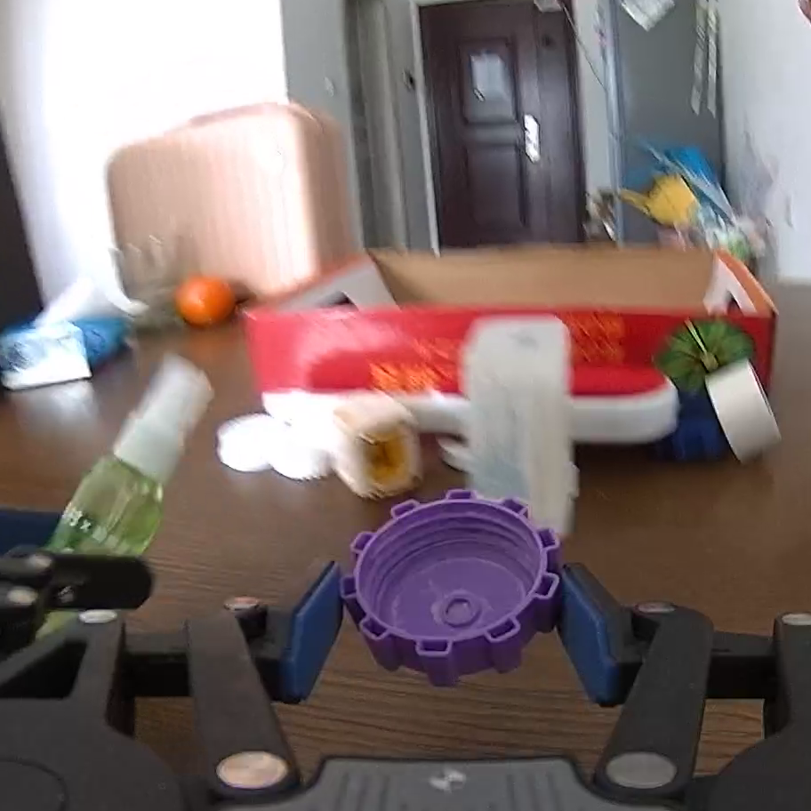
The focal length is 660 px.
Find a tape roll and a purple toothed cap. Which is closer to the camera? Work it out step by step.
Tape roll: at (737, 394), depth ~ 30.6 cm
Purple toothed cap: at (450, 587), depth ~ 14.1 cm
Depths: 14.1 < 30.6
Closer to the camera: purple toothed cap
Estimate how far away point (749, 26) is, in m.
1.955
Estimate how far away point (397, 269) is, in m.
0.615
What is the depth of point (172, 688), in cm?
8.8
